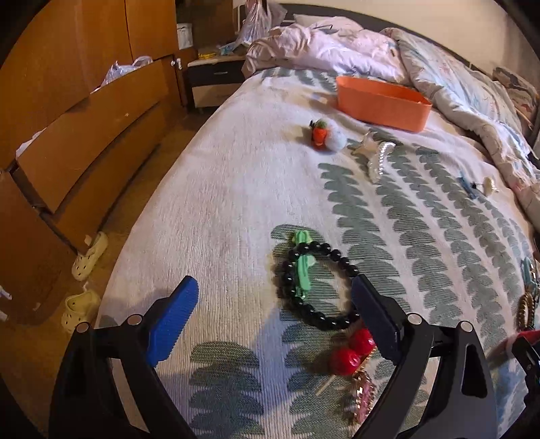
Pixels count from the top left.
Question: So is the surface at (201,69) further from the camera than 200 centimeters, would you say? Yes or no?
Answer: no

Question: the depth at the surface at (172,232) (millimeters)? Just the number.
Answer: 178

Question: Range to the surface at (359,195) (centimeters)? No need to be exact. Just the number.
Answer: 21

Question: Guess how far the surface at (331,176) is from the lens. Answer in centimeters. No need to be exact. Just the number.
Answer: 22

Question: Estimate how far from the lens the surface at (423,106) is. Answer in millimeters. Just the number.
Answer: 259

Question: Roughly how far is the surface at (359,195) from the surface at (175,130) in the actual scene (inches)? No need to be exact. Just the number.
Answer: 54

